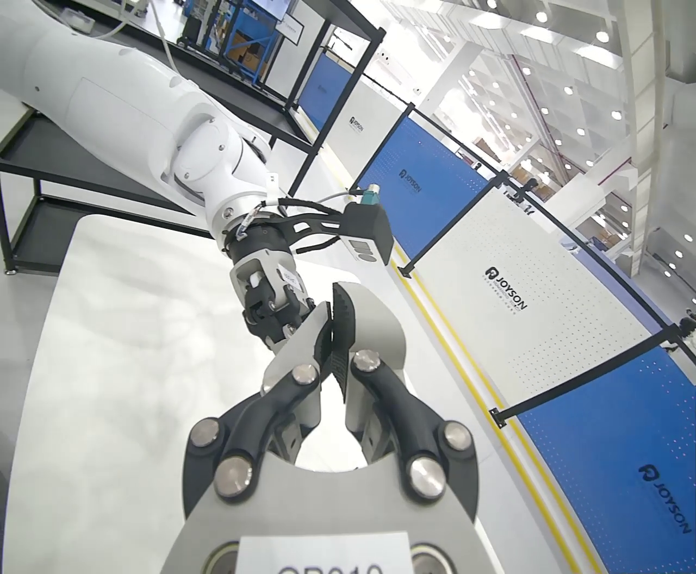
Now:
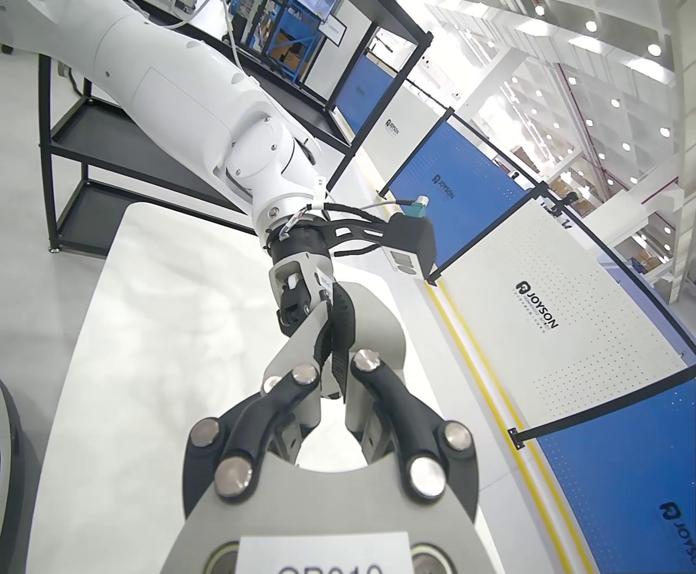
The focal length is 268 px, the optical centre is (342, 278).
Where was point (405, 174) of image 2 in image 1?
[373, 170]
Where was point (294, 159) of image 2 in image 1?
[244, 158]
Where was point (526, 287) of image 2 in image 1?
[495, 272]
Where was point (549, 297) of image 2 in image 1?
[517, 280]
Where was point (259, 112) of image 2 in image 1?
[202, 114]
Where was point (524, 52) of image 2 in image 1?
[480, 46]
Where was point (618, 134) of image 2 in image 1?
[573, 120]
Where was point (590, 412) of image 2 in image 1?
[563, 385]
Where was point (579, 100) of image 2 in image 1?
[534, 90]
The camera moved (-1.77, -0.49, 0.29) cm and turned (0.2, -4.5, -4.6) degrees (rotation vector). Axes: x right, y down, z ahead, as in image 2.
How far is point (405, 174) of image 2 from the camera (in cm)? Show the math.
Match in image 1: (373, 170)
Lens distortion: small
Corrected for the turn = (373, 170) rotated by (-0.2, 4.5, 4.6) degrees = (403, 173)
Shift in x = 403 − 405 = -2 px, too small to triangulate
Estimated depth ≈ 203.9 cm
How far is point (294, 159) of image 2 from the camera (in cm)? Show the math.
Match in image 1: (244, 158)
Lens distortion: small
Corrected for the turn = (244, 158) rotated by (-0.2, 4.5, 4.6) degrees = (277, 155)
Shift in x = 277 − 294 = -17 px
Pixels from centre = 277 − 342 = -65 px
Depth = (focal length × move right − pixels from centre × move ahead) ÷ shift = (268 × (-1.77) − (-65) × 0.29) ÷ (-17) = (-474.36 − (-18.85)) ÷ (-17) = -455.51 ÷ (-17) = 26.8 cm
